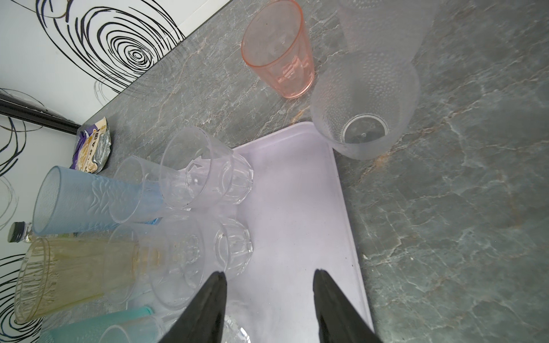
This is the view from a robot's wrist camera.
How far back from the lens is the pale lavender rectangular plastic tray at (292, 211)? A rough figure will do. 23 centimetres.
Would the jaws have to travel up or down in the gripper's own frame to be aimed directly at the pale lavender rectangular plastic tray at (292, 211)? Down.
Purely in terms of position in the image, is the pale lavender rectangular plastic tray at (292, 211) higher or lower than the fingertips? Higher.
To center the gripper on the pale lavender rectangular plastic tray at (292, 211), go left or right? Right.
